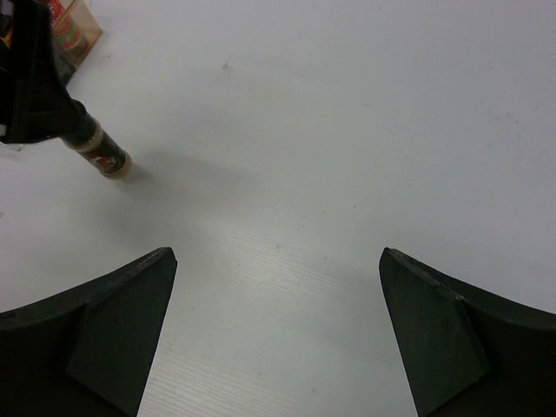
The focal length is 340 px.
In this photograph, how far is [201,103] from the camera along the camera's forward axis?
46.4 centimetres

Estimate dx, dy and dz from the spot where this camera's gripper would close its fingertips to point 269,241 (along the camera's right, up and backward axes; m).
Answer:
(-0.006, -0.018, -0.231)

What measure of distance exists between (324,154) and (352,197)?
0.214 ft

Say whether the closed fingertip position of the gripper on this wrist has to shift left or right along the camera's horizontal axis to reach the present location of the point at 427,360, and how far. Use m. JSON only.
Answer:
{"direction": "right", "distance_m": 0.044}

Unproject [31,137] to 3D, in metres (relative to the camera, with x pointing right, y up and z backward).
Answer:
(-0.191, 0.055, -0.265)

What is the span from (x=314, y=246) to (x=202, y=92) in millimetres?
265

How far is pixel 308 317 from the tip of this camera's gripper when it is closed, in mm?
220

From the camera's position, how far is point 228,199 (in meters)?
0.405

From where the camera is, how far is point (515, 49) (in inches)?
17.48

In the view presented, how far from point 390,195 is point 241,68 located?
271mm

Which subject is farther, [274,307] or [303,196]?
[303,196]

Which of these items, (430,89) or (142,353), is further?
(430,89)

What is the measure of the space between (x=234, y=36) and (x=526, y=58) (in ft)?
1.293

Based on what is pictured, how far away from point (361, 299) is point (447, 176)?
0.173 metres

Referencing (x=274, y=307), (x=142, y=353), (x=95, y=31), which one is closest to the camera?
(x=142, y=353)

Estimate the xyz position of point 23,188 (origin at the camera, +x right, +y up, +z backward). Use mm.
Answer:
(-328, 24, -442)

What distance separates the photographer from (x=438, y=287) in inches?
3.69

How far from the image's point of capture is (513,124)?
0.403 metres

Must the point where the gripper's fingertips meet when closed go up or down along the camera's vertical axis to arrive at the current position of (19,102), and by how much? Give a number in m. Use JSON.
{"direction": "up", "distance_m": 0.094}

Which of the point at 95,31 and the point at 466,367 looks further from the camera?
the point at 95,31

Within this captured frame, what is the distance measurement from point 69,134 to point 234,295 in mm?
220

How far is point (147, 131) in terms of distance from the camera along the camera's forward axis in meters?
0.455

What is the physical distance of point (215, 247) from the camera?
38.5cm

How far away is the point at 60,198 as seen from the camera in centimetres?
43.0

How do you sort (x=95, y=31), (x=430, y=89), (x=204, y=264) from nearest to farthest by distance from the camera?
(x=204, y=264) < (x=430, y=89) < (x=95, y=31)

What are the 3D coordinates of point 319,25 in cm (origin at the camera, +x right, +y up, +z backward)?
(6.4, 26.5, -49.6)

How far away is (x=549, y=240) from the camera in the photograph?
1.147 ft
